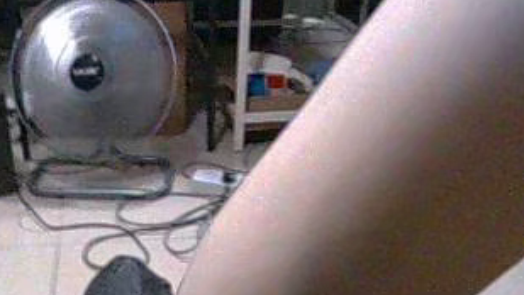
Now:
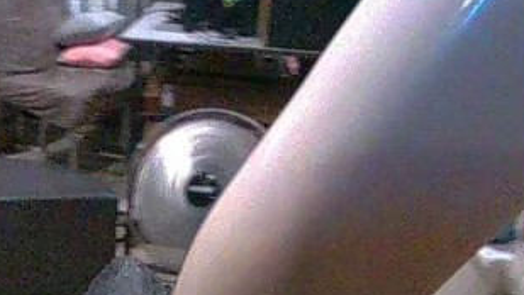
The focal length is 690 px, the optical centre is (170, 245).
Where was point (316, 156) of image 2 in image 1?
moved
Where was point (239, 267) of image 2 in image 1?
moved
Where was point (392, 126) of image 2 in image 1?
moved
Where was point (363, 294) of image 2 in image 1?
on the gripper
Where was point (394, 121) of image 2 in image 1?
moved
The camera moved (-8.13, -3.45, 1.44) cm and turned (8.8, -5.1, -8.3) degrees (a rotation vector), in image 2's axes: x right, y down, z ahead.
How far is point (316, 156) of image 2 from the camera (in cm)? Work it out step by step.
Match in image 1: it moved, so can't triangulate
Estimated depth ≈ 6.3 cm
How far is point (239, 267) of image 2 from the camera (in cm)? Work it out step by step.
Match in image 1: it moved, so can't triangulate
Estimated depth ≈ 6.6 cm
